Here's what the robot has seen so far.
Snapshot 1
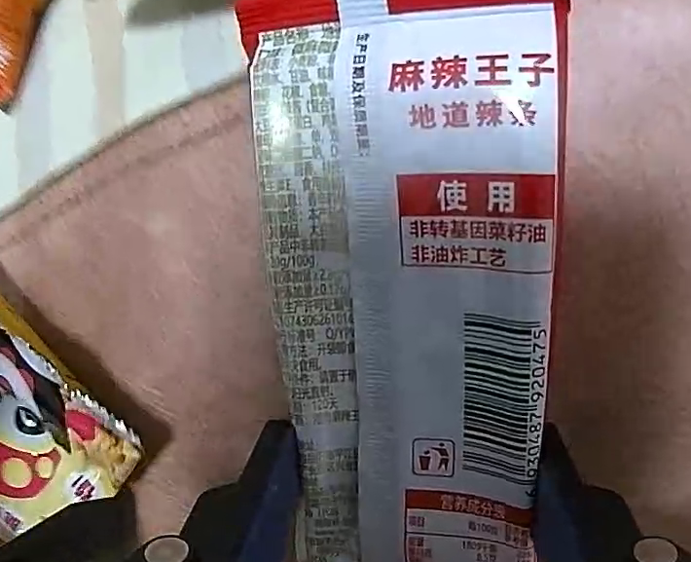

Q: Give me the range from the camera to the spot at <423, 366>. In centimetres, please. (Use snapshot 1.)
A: About 10.0 centimetres
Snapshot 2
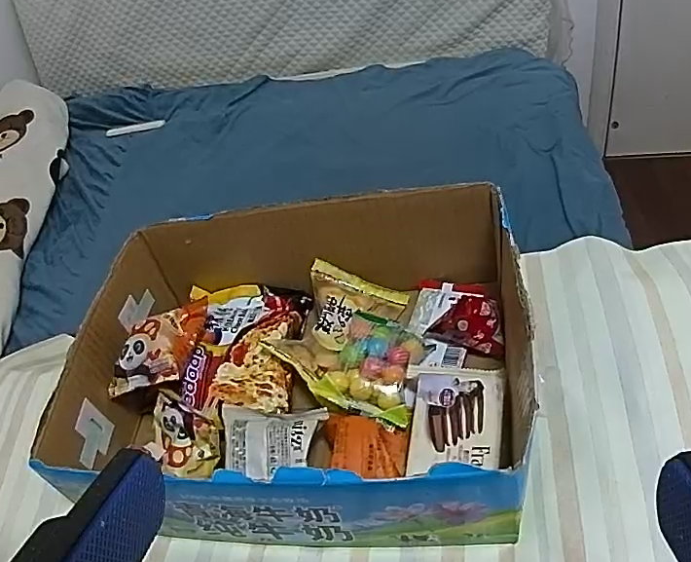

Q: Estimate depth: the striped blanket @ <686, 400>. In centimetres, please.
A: About 38.0 centimetres
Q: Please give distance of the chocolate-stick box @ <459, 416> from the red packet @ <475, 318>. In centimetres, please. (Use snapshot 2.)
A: About 8.3 centimetres
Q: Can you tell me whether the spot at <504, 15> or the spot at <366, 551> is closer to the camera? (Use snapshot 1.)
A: The spot at <504, 15>
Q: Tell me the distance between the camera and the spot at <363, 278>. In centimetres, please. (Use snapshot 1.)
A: About 9.8 centimetres
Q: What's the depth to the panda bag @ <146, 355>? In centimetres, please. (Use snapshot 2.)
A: About 45.5 centimetres
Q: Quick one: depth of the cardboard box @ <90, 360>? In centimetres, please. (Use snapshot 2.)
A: About 46.6 centimetres
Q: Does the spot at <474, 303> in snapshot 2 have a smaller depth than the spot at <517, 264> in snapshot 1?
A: No
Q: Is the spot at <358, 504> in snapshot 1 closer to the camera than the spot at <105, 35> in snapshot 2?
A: Yes
